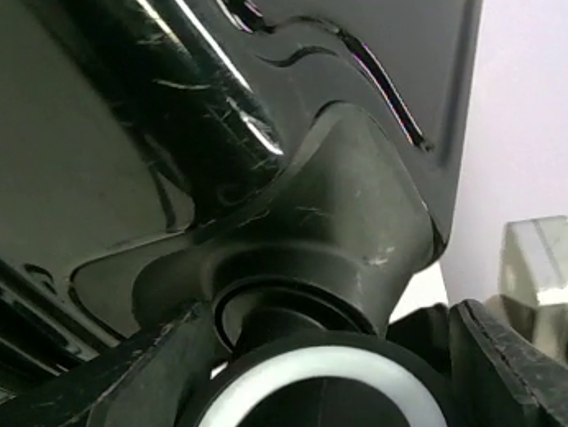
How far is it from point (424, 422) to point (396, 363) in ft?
0.042

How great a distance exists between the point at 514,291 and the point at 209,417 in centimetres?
15.5

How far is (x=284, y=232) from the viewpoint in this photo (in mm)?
177

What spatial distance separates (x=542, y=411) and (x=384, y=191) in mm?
122

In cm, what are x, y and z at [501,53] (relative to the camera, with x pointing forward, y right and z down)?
(76.3, 26.5, -19.5)

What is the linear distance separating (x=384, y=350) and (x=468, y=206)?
713 millimetres

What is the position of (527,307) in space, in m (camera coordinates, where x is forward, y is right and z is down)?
(0.218, 0.086, 0.033)

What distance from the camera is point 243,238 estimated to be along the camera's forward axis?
0.176 metres

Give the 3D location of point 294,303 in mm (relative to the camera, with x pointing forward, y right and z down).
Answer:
(174, 3, 24)

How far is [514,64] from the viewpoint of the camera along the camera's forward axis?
755 millimetres

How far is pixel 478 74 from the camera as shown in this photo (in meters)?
0.781

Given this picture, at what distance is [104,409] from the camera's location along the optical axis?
8.5cm

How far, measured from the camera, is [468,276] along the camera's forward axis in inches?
31.67

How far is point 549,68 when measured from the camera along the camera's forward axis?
28.88 inches

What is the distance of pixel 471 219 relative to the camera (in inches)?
31.41

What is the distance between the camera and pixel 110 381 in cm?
9.6

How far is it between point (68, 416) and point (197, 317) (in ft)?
0.165

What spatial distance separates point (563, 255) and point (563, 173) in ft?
1.858
